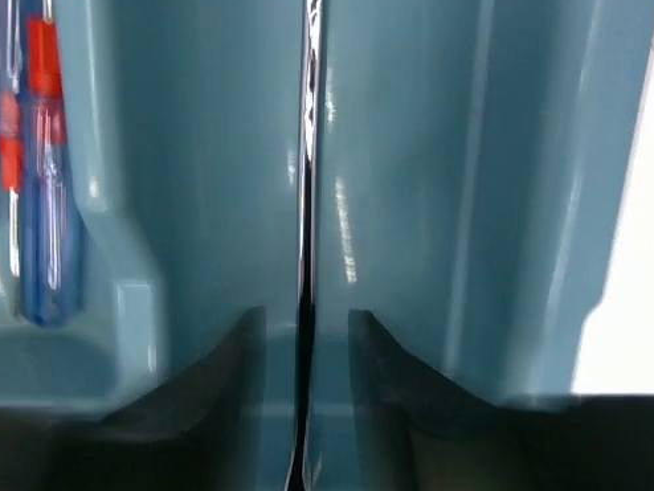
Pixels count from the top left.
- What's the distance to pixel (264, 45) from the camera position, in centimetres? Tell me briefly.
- The camera is separated from pixel (264, 45) by 19.9 centimetres.
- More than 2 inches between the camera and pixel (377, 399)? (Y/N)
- Y.
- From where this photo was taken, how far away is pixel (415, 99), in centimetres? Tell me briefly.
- Pixel (415, 99) sits 20.7 centimetres from the camera.
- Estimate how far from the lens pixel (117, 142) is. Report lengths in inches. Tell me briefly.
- The distance from the camera to pixel (117, 142) is 5.5 inches.
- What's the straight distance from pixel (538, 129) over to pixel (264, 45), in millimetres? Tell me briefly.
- Straight-line distance, pixel (538, 129) to pixel (264, 45): 112 millimetres.
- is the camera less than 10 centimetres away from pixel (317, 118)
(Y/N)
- N.
